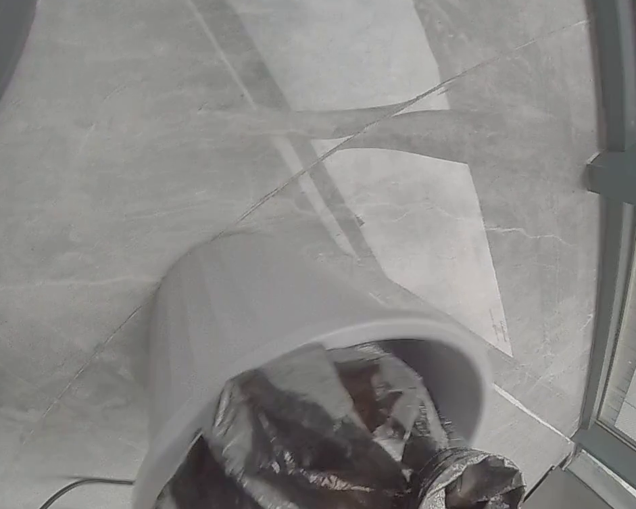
Camera distance of point (393, 34)? -> About 34.8 cm
How far from point (242, 164) is point (393, 34)? -> About 20.5 cm
What's the depth to point (242, 164)? -> About 33.7 cm
nearer the camera? point (132, 231) or point (568, 429) -> Point (132, 231)
Point (457, 409) — depth? -> About 21.9 cm
Estimate the distance that separates point (568, 429) and point (457, 409). -> About 152.1 cm
